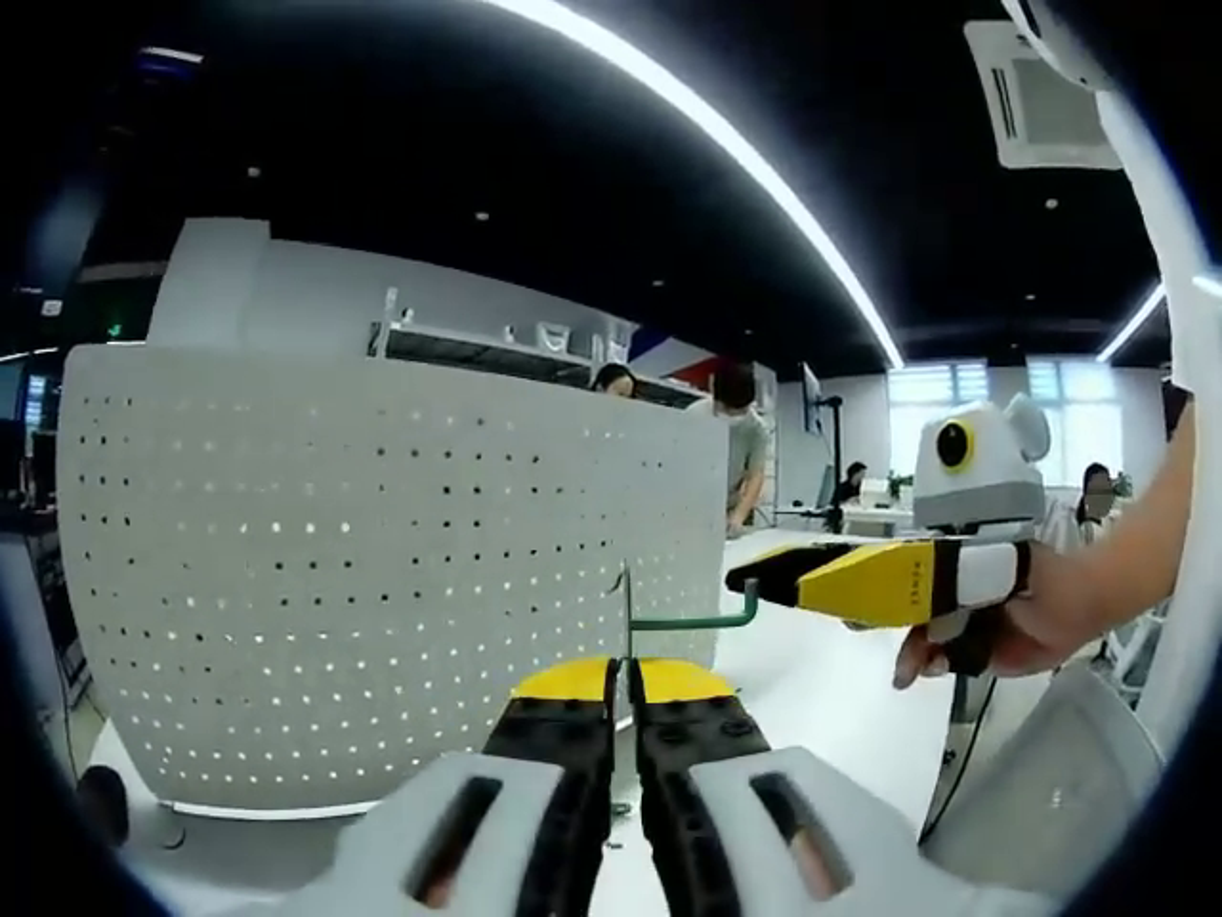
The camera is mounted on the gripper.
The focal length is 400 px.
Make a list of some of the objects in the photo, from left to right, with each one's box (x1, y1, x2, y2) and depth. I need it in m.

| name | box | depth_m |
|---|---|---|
| metal shelf | [386, 323, 592, 388] | 2.168 |
| black monitor | [800, 363, 823, 437] | 1.943 |

